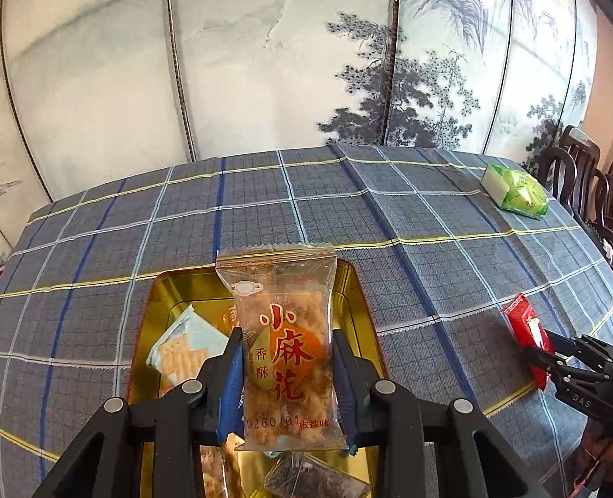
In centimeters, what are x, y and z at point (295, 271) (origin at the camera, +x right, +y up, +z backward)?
(-0.5, -1.0, -12.0)

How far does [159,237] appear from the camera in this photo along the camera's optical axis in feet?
1.043

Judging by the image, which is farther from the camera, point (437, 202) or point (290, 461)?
point (437, 202)

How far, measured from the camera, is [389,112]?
2.031 feet

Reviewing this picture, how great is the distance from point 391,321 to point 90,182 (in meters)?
0.788

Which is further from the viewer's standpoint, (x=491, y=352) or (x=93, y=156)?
(x=93, y=156)

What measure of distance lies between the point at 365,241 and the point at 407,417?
26.9 cm

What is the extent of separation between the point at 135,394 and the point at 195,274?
0.115 metres

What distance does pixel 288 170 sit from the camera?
0.439 meters

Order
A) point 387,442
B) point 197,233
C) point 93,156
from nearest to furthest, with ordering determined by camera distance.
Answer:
point 387,442
point 197,233
point 93,156

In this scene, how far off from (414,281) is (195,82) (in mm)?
583

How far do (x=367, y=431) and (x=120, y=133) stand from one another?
0.726m

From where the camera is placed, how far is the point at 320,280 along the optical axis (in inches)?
4.72

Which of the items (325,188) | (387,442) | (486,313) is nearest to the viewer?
(387,442)

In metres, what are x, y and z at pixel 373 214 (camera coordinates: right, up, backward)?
(0.092, 0.048, -0.358)

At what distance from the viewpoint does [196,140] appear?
581mm

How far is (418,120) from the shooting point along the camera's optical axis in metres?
0.655

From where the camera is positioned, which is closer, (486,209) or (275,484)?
(275,484)

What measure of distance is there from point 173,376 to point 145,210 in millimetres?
300

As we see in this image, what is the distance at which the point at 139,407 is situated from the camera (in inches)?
2.41

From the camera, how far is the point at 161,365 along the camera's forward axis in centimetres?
15.7

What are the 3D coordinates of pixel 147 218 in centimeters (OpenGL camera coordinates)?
(-23.5, 4.9, -34.7)

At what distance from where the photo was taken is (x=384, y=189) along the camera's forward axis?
41.0 cm
